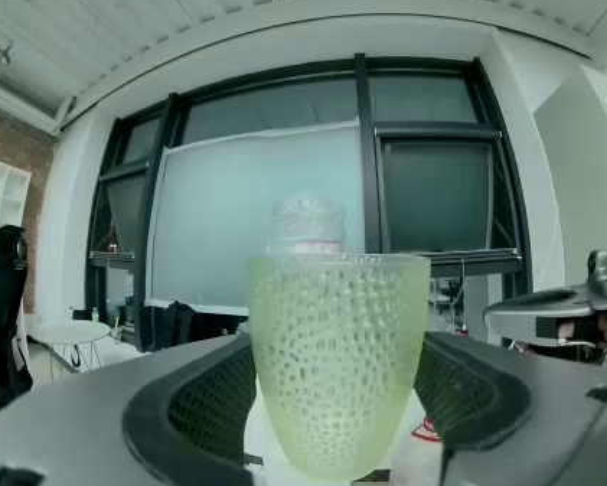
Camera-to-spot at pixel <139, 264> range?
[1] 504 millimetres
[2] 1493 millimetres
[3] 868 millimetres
[2] 1493 millimetres
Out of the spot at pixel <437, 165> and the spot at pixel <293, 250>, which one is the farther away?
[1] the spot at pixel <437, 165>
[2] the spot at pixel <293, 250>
[1] the spot at pixel <437, 165>
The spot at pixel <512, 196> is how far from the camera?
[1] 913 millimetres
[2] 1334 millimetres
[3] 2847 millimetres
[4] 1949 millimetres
[1] 913 millimetres
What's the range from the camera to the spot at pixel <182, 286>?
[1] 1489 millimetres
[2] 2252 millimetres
[1] 1489 millimetres
